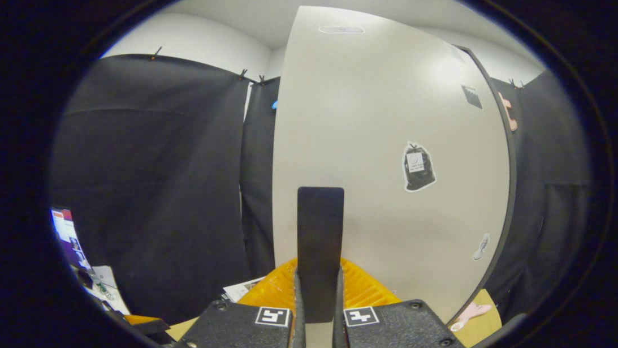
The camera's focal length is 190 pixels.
Relative to the camera, the cabinet door at column 389, row 150 sits at a depth of 137 mm.
The depth of pixel column 454, row 130 is 127 mm.
Taking depth into account, pixel column 427, row 130 and the cabinet door at column 389, row 150 are 45 mm apart.
The distance of pixel column 331, row 224 from pixel column 449, row 140 is about 137 mm.
The camera is separated from pixel column 449, row 140 by 128 mm.
In the real scene, pixel column 454, row 130 and pixel column 437, row 97 are separated by 40 mm, point to point.
